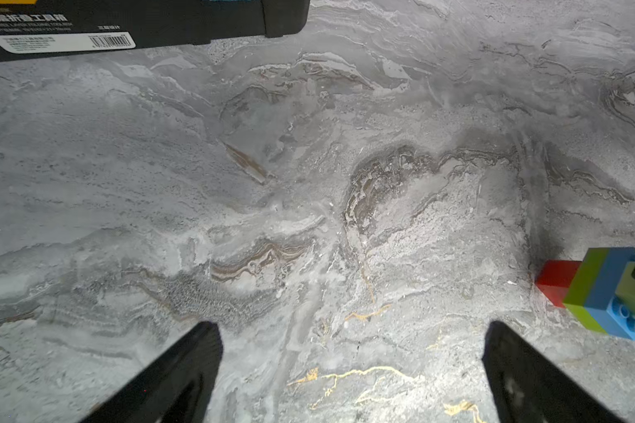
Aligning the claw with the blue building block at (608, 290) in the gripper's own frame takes 20.7 centimeters to the right and 8.9 centimeters down.
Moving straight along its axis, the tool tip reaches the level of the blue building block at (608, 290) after 10.2 centimeters.
